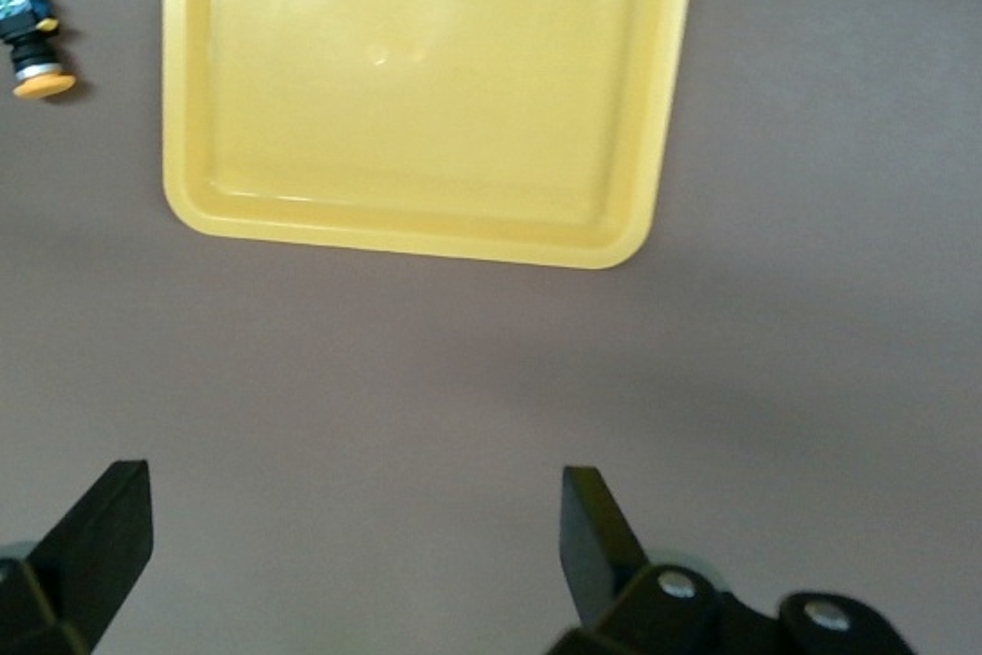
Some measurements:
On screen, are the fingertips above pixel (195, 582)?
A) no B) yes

B) yes

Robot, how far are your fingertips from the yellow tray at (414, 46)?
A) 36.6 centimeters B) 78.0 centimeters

A) 36.6 centimeters

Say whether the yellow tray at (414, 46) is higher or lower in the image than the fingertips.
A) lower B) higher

B) higher

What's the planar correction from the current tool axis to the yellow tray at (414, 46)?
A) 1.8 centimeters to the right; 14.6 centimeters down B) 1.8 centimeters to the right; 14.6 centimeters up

B) 1.8 centimeters to the right; 14.6 centimeters up

